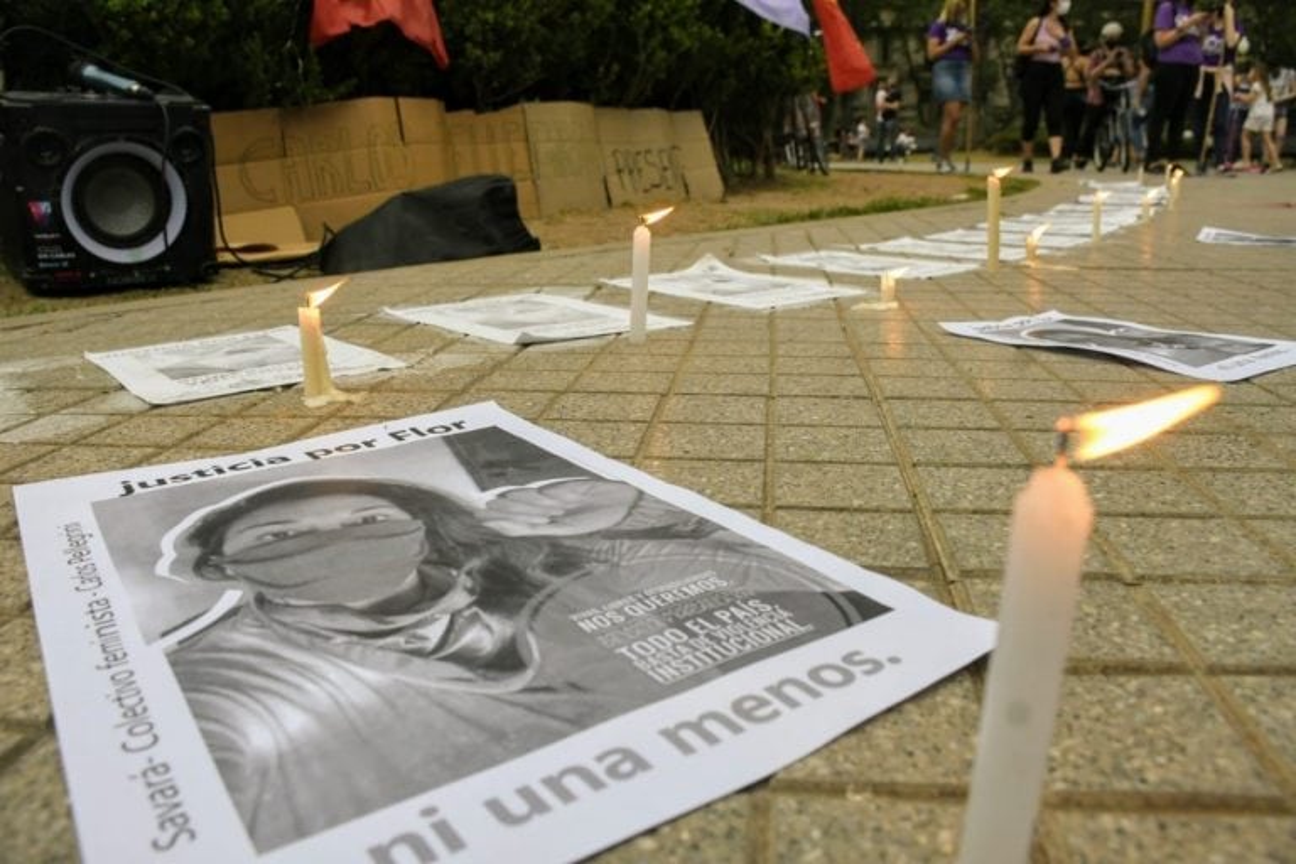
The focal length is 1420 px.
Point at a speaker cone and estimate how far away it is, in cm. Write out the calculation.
Pixel: (124, 201)
Opposite edges: (73, 162), (174, 240)
Apparent span = sqrt((174 - 73)**2 + (240 - 162)**2) = 128 px
True span ~ 16.9 cm
Depth = focal length * true span / apparent span = 1420 * 16.9 / 128 = 187.5 cm
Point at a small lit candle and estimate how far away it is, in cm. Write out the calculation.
Pixel: (642, 274)
Opposite edges: (633, 341), (648, 213)
Apparent span = sqrt((648 - 633)**2 + (341 - 213)**2) = 129 px
True span ~ 10.9 cm
Depth = focal length * true span / apparent span = 1420 * 10.9 / 129 = 120.0 cm
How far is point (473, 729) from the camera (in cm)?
60.5
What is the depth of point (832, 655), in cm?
64.7
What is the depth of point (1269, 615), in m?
0.690
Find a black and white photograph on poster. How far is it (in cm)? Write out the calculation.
Pixel: (228, 363)
Opposite edges: (90, 360), (404, 363)
Apparent span = sqrt((404 - 90)**2 + (363 - 360)**2) = 314 px
True span ~ 25.9 cm
Depth = focal length * true span / apparent span = 1420 * 25.9 / 314 = 117.1 cm
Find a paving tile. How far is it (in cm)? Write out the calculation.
Pixel: (1097, 623)
Opposite edges: (964, 584), (1185, 660)
Apparent span = sqrt((1185 - 964)**2 + (660 - 584)**2) = 234 px
True span ~ 11.2 cm
Depth = focal length * true span / apparent span = 1420 * 11.2 / 234 = 68.0 cm
